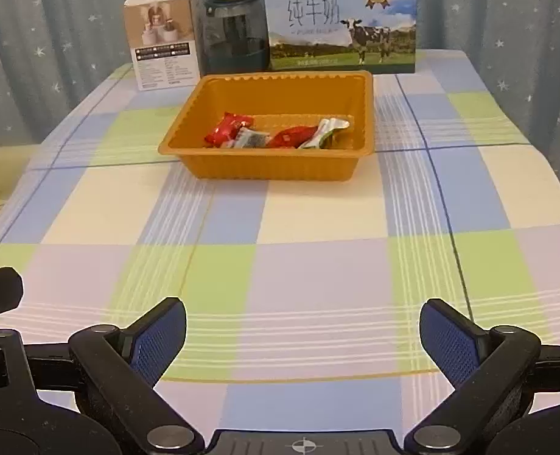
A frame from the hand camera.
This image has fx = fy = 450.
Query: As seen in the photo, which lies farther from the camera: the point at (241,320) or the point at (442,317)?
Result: Farther: the point at (241,320)
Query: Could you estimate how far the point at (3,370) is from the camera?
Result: Close to 78 millimeters.
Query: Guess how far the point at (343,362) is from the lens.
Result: The depth is 389 millimeters.
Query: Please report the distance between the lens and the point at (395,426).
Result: Estimated at 335 millimeters.
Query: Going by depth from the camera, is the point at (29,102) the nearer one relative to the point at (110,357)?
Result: No
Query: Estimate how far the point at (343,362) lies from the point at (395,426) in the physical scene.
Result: Roughly 78 millimeters.
